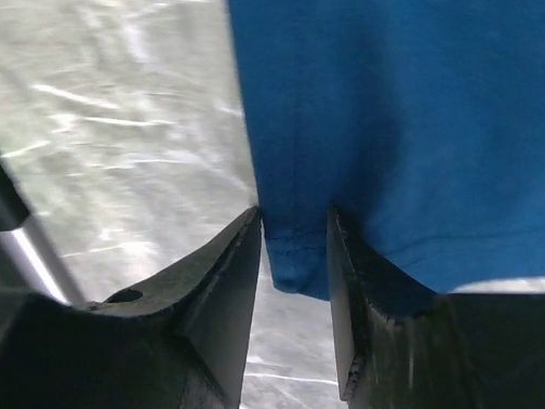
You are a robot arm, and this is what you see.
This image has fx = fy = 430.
The left-right offset of the marble seen at column 93, row 58 with respect to the end effector is 5.6 cm to the left.
Measured from the camera, the marble seen at column 93, row 58 is 12.1 cm away.
